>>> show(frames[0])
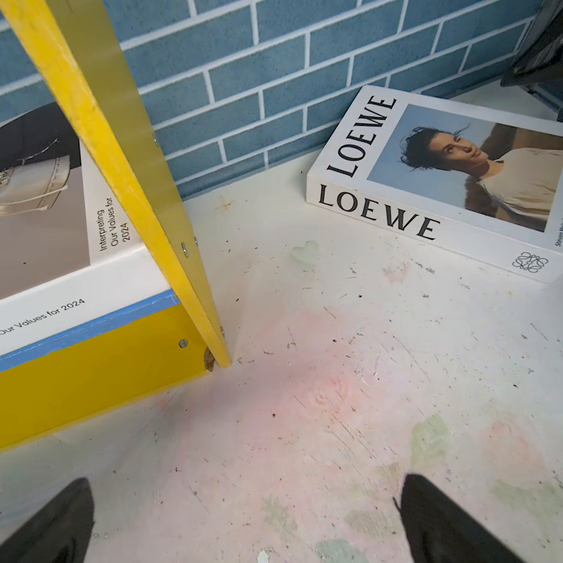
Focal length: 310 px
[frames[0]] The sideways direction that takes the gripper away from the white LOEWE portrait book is left.
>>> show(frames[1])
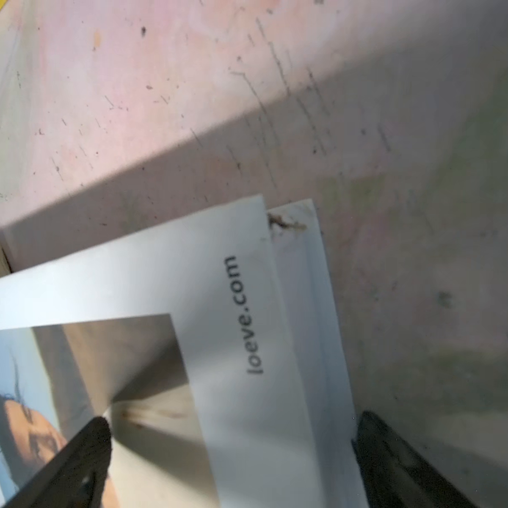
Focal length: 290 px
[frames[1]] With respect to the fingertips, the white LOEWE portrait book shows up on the left side of the frame.
